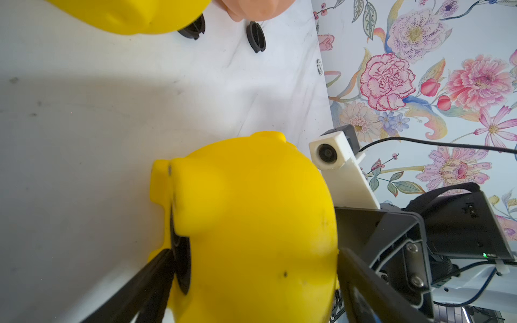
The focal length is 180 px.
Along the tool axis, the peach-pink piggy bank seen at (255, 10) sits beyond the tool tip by 13.7 centimeters.
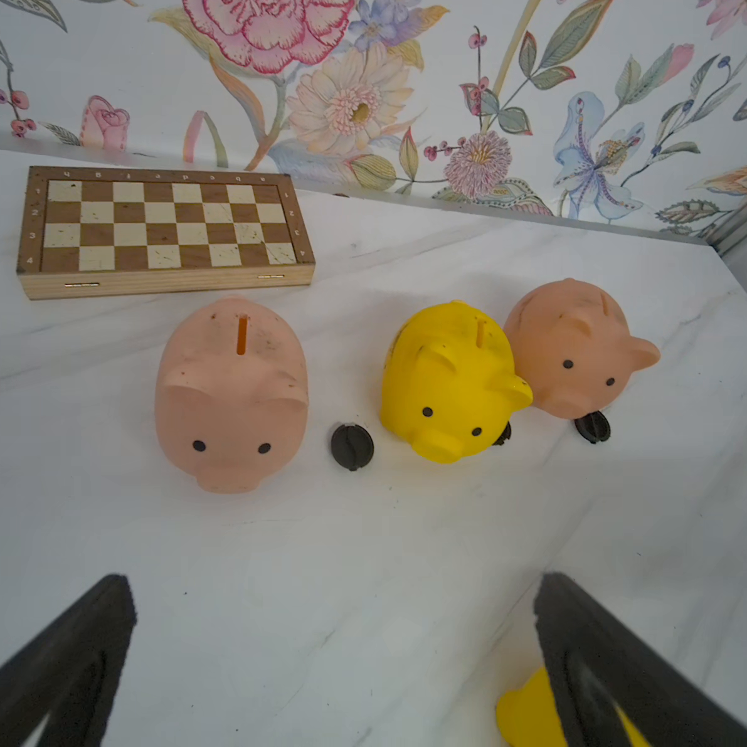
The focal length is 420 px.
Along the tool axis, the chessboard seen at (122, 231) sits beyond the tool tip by 30.7 centimeters.
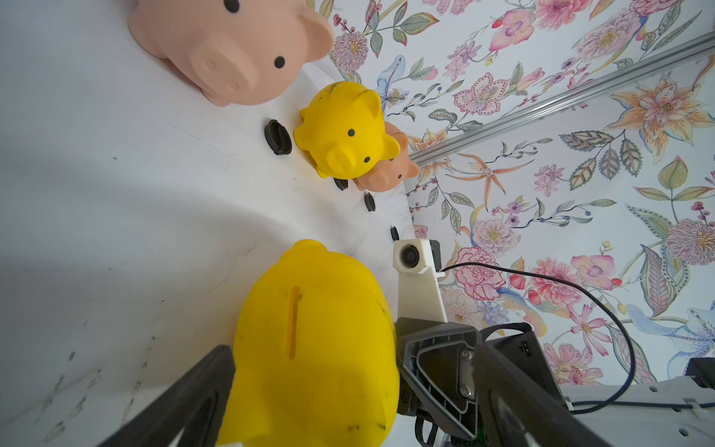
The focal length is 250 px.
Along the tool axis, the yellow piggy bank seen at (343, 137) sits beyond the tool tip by 21.2 centimeters.
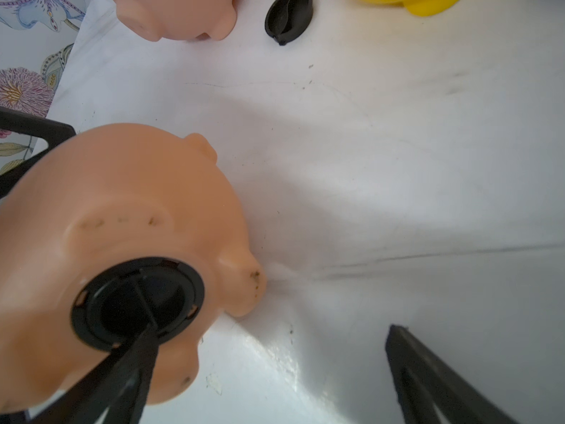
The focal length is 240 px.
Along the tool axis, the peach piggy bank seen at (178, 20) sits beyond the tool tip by 14.9 centimeters.
